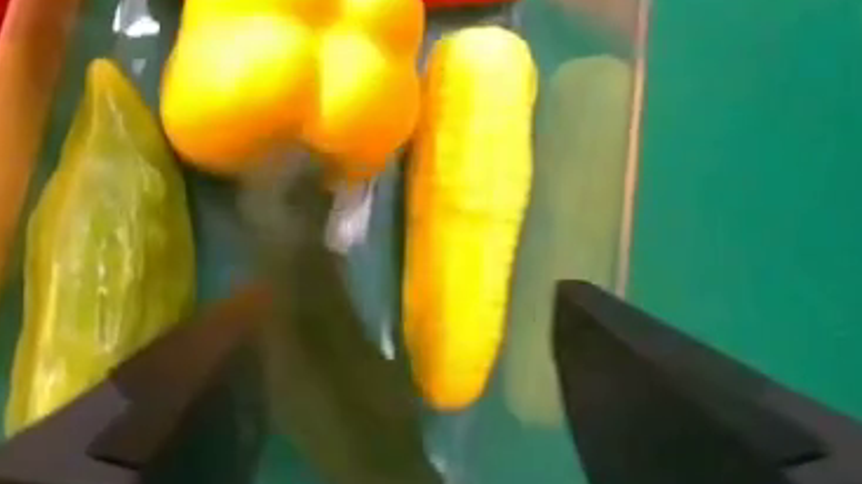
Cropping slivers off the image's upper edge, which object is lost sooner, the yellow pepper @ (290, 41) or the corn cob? The yellow pepper.
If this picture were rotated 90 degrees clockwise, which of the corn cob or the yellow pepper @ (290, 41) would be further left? The corn cob.
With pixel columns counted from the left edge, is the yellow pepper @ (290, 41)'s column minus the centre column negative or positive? Negative.
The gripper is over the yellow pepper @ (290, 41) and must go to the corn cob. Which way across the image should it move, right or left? Right.
